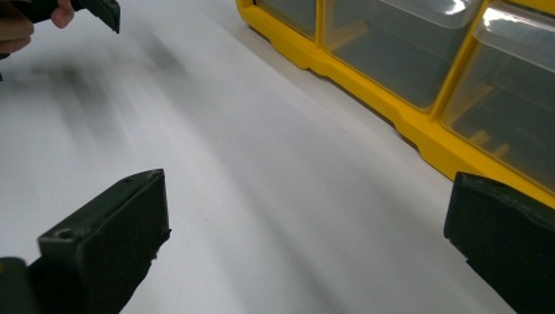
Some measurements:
how far apart the spot at (418, 37) and the spot at (183, 289)
Give it in cm. Answer in JSON. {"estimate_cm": 20.9}
Would the spot at (183, 289) be farther from the viewpoint than the spot at (224, 166)? Answer in JSON. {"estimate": false}
Not the pixel distance, the real one: how far is the spot at (375, 161) from the spot at (224, 166)? Give it in cm. Answer in JSON. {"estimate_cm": 11.3}
If I'm looking through this camera, how far away is the spot at (375, 161)? Give it in cm. Answer in JSON. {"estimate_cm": 21.1}
How far is it from the spot at (161, 288) over to the spot at (265, 249)? Give it in cm. Answer in JSON. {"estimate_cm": 6.4}
What is the depth value of the spot at (265, 249)? Give it in cm. Answer in JSON. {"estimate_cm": 17.6}
checking depth order, the spot at (418, 37) or the spot at (46, 110) nearer the camera? Answer in JSON. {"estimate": "spot at (418, 37)"}
